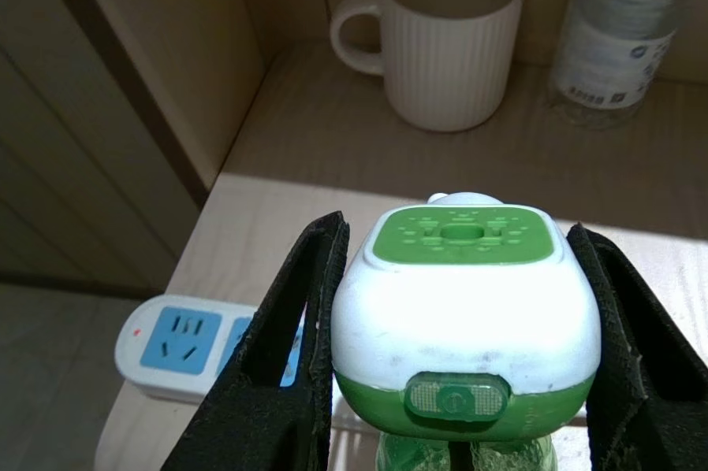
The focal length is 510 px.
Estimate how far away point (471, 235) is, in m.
0.097
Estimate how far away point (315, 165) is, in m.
0.375
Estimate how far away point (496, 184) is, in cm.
36.2
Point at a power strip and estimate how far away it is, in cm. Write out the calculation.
Position in the image: (182, 345)
Edges: (174, 399), (190, 297)
Span in pixels = √((190 - 174)² + (399 - 297)²) = 103 px
Real span ≈ 5.6 cm
Depth = focal length · real span / span in pixels = 510 · 5.6 / 103 = 27.7 cm
